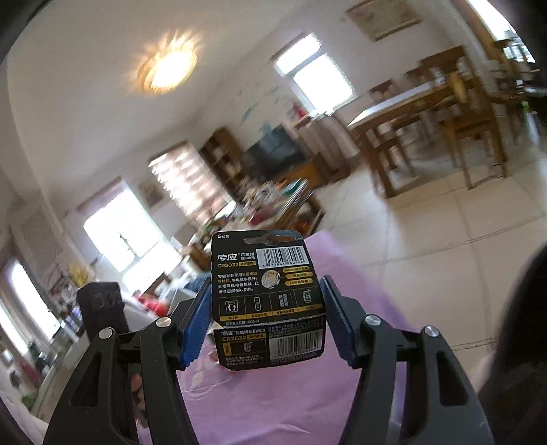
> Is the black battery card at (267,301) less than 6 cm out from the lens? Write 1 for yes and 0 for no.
0
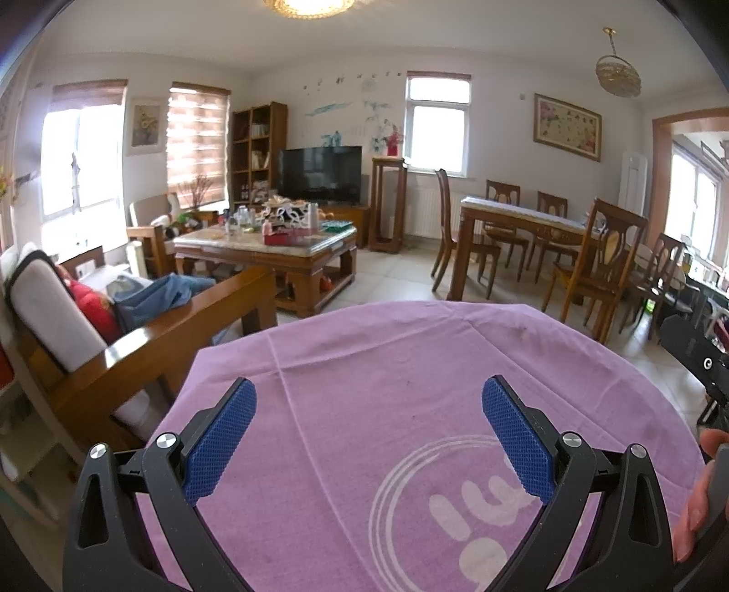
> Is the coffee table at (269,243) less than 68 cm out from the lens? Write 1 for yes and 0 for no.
0
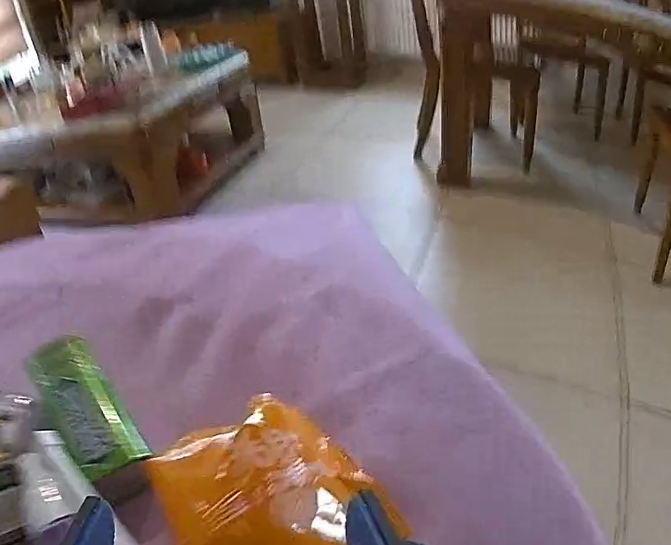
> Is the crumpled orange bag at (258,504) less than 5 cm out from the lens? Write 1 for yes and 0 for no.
0
